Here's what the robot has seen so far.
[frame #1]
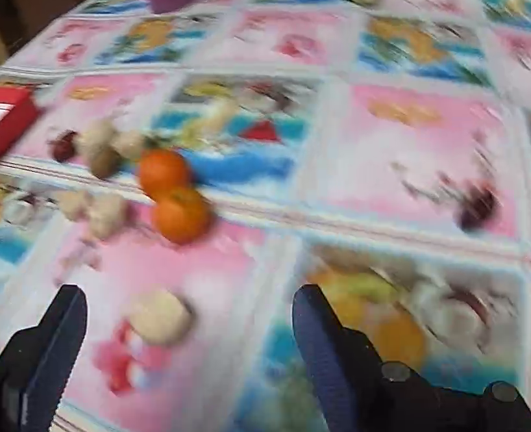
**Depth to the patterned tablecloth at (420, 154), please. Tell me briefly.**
The patterned tablecloth at (420, 154) sits about 24.6 cm away.

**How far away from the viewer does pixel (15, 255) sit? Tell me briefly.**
23.0 cm from the camera.

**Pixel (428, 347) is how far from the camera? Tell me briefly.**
Roughly 16.8 cm.

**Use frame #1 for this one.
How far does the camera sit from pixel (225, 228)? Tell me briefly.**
22.7 cm.

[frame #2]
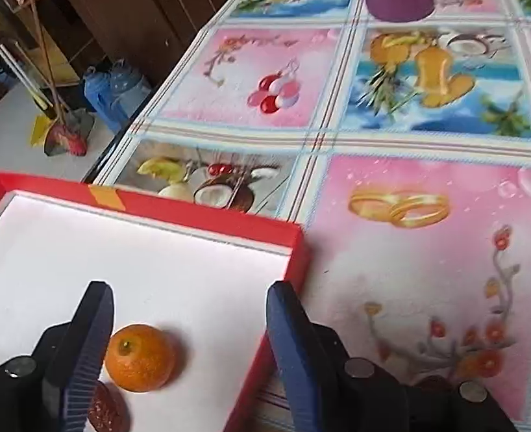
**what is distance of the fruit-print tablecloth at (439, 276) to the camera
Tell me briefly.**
About 17.2 cm.

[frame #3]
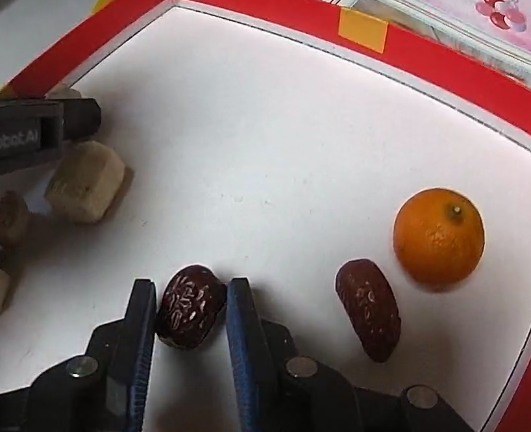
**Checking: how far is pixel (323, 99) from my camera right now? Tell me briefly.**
It's roughly 17.7 cm from the lens.

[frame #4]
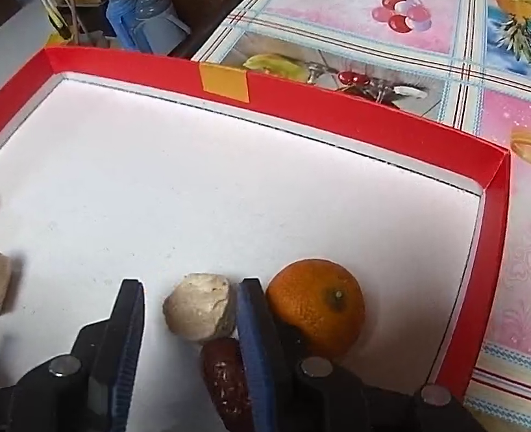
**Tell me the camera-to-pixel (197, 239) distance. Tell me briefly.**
About 15.6 cm.

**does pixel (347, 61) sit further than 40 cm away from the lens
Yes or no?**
No

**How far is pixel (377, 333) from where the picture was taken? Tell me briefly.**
Close to 12.9 cm.

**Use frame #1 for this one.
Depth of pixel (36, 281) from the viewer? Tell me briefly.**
Close to 21.4 cm.

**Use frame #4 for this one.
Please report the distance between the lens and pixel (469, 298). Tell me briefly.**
Somewhere near 11.9 cm.

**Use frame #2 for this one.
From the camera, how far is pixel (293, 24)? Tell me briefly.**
I'd say 34.3 cm.

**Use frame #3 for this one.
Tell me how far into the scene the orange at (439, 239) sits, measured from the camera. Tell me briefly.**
Approximately 11.3 cm.

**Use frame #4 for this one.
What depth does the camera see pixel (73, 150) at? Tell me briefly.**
It's 19.3 cm away.

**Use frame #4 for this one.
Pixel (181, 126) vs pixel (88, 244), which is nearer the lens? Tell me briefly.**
The nearer one is pixel (88, 244).

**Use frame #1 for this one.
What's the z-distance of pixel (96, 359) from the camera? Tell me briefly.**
It's about 18.0 cm away.

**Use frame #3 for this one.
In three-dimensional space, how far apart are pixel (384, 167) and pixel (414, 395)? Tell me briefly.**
It comes to 10.2 cm.

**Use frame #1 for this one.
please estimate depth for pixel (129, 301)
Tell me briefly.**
It's 20.2 cm away.

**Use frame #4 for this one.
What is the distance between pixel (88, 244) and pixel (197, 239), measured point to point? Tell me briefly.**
They're about 5.0 cm apart.

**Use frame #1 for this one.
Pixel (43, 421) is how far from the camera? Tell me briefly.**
Roughly 6.8 cm.

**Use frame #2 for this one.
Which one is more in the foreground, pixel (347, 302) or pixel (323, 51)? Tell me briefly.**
Pixel (347, 302) is the nearer one.

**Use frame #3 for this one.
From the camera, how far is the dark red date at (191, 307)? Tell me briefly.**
I'd estimate 11.4 cm.

